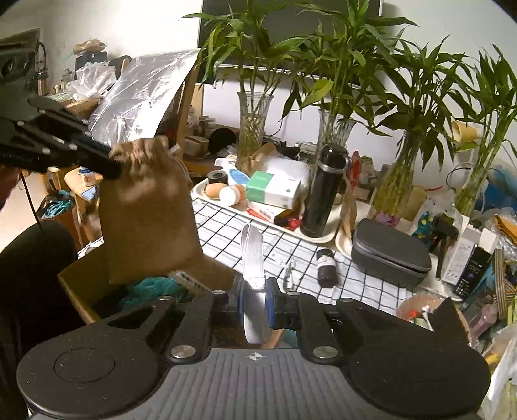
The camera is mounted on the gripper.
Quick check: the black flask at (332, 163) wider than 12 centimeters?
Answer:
No.
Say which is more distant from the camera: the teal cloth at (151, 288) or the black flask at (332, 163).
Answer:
The black flask.
